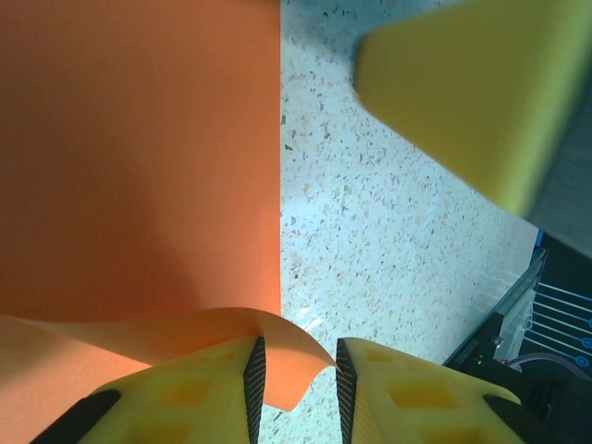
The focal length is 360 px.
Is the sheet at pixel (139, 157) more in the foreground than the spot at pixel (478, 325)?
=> Yes.
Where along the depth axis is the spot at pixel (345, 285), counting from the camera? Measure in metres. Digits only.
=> 0.182
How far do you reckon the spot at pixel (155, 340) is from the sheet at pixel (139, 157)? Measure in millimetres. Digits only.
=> 53
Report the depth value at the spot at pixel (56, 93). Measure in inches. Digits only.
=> 3.1
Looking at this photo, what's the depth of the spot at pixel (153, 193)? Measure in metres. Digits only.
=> 0.099
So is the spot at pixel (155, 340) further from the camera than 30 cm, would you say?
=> No.
